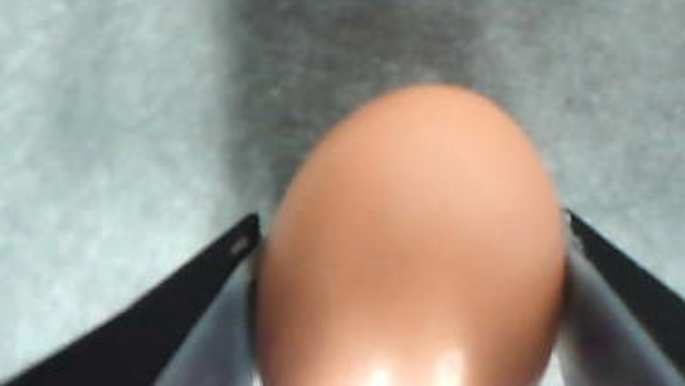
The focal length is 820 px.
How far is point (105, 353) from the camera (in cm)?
8.6
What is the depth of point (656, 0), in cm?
13.6
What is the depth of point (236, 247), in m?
0.115
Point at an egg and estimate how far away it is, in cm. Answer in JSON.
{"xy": [413, 260], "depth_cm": 9.7}
